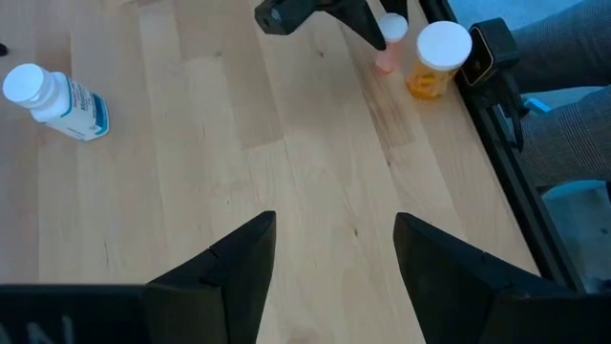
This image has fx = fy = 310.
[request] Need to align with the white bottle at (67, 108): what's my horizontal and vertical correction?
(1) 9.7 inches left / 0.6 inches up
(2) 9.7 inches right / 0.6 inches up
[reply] (1) 9.7 inches left / 0.6 inches up
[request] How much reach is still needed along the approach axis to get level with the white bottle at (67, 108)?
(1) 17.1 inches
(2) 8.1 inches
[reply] (2) 8.1 inches
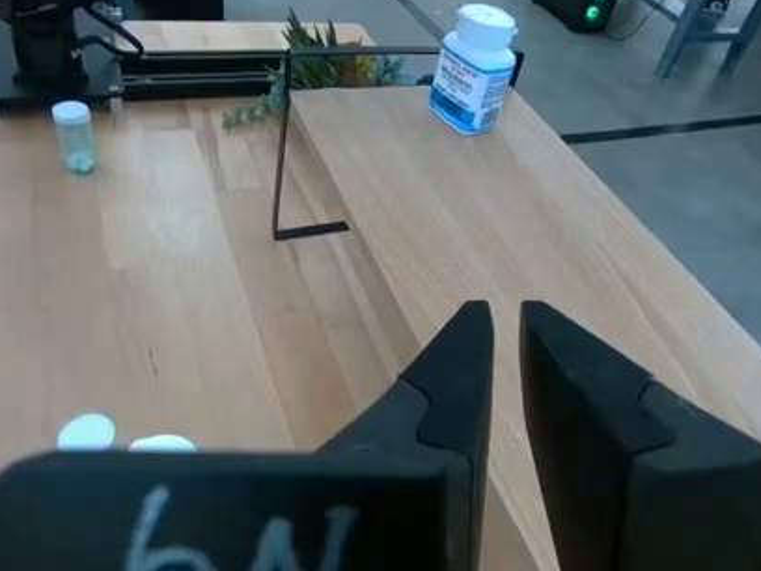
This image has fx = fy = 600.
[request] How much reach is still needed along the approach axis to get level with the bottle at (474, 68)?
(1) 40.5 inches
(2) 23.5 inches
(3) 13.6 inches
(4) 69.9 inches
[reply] (3) 13.6 inches
